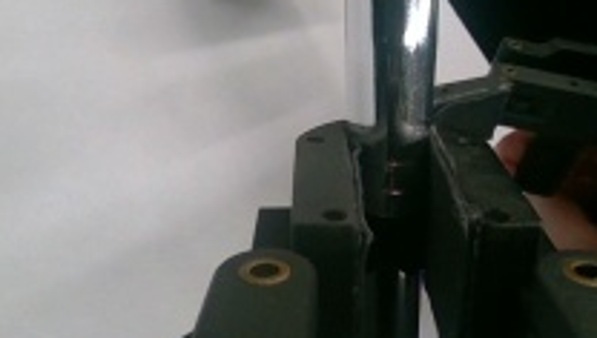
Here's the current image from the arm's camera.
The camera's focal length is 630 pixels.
Tell me how far into the scene the surface at [104, 285] sits, measured from the camera.
[A] 0.104 m [B] 0.183 m [C] 0.568 m [D] 0.322 m
-> [B]
Of the surface at [480, 179] and the surface at [156, 58], is the latter farther from the camera?
[A] No [B] Yes
-> [B]
What distance is the surface at [506, 307] from the camera at?
[A] 0.152 m [B] 0.078 m [C] 0.297 m [D] 0.580 m
-> [B]
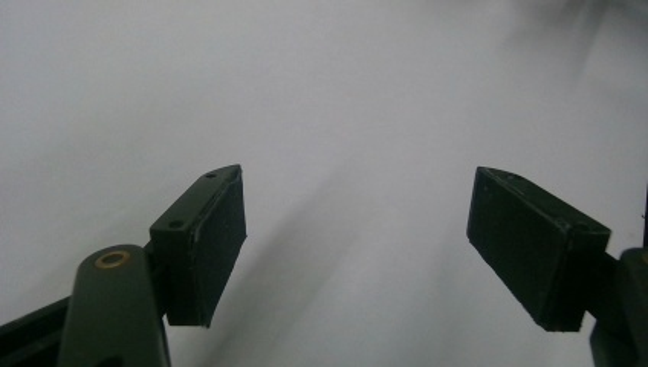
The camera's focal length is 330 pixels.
Tell me how far into the scene the surface at [587, 113] sits, measured from the camera.
[A] 0.449 m [B] 0.231 m [C] 0.874 m
-> [B]
Of the surface at [43, 309] and the surface at [447, 51], is the latter farther from the camera?
[A] Yes [B] No
-> [A]
What distance is the surface at [537, 150] from the camera at?
[A] 0.104 m [B] 0.204 m [C] 0.053 m
-> [B]
